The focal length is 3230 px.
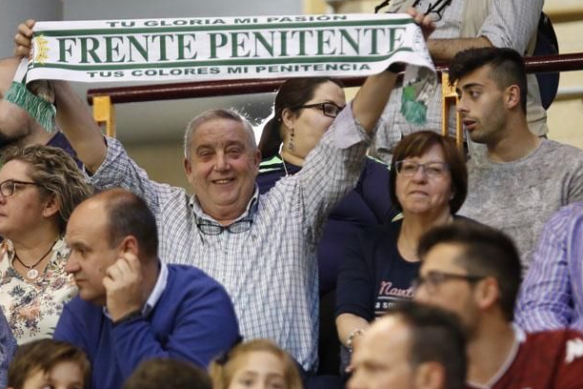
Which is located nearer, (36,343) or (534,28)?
(36,343)

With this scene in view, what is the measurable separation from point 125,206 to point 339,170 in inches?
42.2

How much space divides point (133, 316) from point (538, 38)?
4.45 metres

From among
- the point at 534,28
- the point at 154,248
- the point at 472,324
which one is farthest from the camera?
the point at 534,28

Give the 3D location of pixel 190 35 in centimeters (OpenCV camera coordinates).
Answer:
(-33, -52, 1058)

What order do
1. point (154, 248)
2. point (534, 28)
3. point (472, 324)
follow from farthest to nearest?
point (534, 28)
point (154, 248)
point (472, 324)

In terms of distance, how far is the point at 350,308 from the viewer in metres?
10.2

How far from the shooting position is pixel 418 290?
25.7 ft

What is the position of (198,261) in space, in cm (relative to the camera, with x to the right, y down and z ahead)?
(-31, 22, 1068)

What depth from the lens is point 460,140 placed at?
1154 cm

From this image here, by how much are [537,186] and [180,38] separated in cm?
134

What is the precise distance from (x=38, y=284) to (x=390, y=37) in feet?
5.06

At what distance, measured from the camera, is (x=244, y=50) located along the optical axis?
10.5 m

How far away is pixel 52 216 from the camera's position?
11.1 meters

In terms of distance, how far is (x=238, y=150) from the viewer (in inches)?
422

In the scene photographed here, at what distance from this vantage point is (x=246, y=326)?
1032cm

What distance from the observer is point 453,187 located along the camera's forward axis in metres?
10.3

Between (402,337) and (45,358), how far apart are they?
2.07 metres

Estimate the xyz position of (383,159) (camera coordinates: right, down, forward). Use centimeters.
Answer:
(38, -14, 1318)

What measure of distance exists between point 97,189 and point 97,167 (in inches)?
7.4

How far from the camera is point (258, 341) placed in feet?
27.8

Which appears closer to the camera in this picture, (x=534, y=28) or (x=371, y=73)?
(x=371, y=73)

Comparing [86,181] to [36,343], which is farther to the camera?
[86,181]
